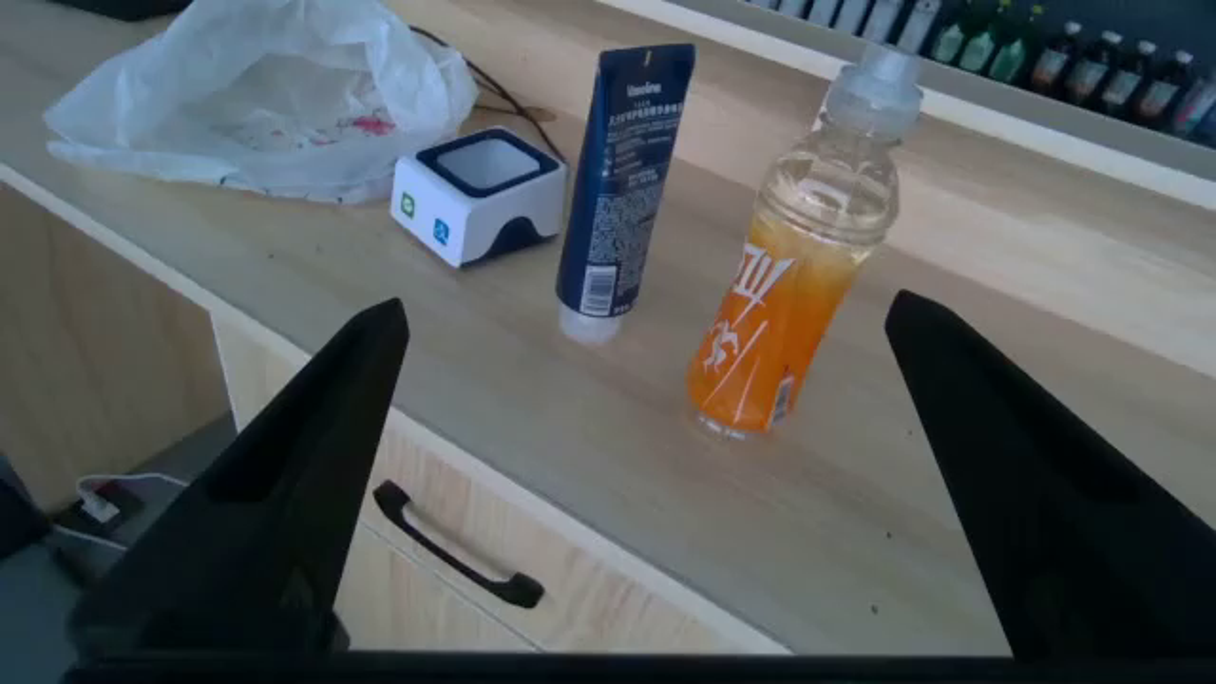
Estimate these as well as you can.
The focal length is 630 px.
| width (the orange drink bottle) | 6.0 centimetres |
| range to the orange drink bottle | 31.4 centimetres |
| nearest to cam (the dark blue tube|the open white shopping bag) | The dark blue tube |
| dist the dark blue tube to the white barcode scanner box | 14.7 centimetres |
